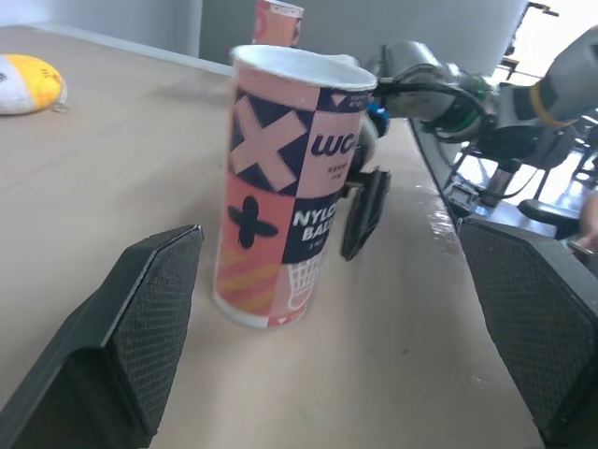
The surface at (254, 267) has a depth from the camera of 19.8 cm.
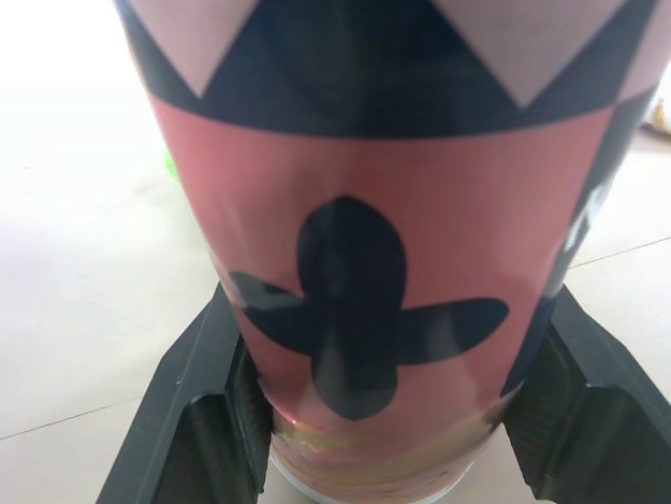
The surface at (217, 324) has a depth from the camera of 6.8 cm.
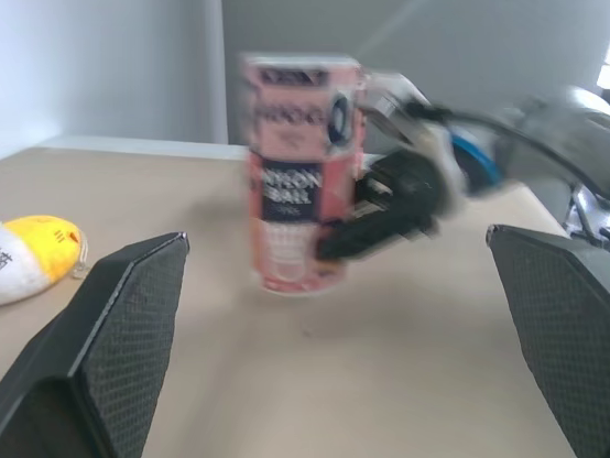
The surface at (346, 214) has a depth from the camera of 31.0 cm.
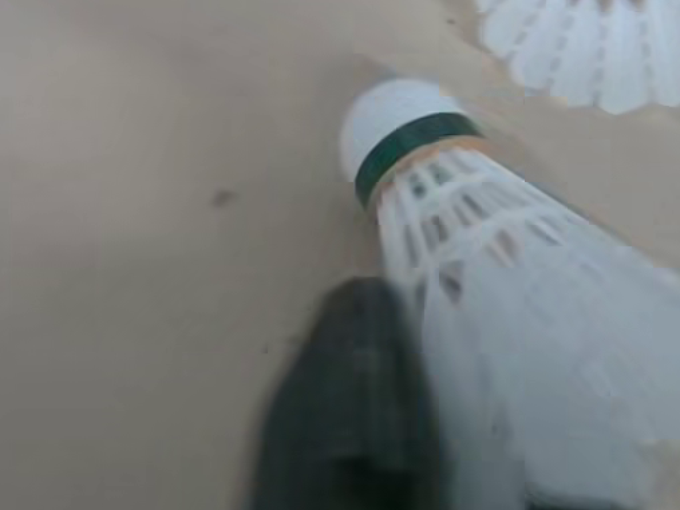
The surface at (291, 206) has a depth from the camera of 11.2 cm.
